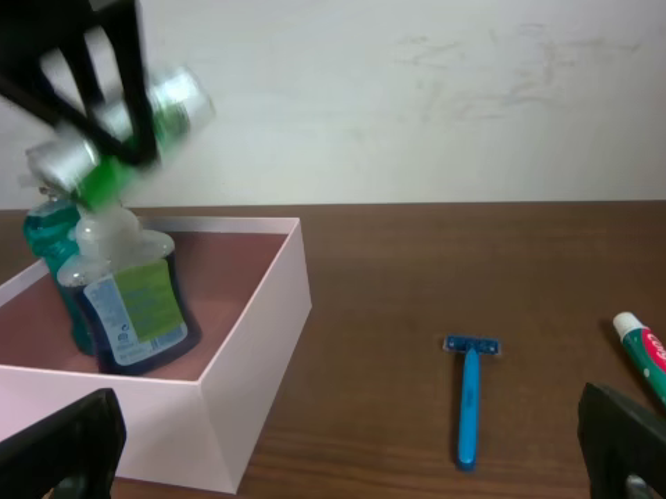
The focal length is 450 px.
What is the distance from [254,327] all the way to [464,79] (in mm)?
408

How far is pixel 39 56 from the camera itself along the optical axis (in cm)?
16.7

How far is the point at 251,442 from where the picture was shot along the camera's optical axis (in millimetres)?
288

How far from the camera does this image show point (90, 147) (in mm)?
207

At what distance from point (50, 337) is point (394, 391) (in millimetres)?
278

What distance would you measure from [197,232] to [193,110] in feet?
0.619

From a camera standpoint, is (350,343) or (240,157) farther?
(240,157)

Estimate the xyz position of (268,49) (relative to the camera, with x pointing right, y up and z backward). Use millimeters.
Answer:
(-79, 247, -552)

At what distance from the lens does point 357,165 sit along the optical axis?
0.607 m

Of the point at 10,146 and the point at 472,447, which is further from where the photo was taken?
the point at 10,146

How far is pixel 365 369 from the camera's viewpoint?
0.348 meters

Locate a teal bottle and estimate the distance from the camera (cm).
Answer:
(53, 234), 33.2 cm

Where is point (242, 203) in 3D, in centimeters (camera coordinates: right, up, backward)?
(-13.4, 6.9, -66.8)

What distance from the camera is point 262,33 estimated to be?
1.785 ft

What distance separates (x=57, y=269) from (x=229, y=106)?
0.336 m

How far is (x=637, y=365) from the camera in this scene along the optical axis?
31.3cm

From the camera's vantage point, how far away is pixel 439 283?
0.441 meters

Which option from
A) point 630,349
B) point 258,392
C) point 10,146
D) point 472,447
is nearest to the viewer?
point 472,447
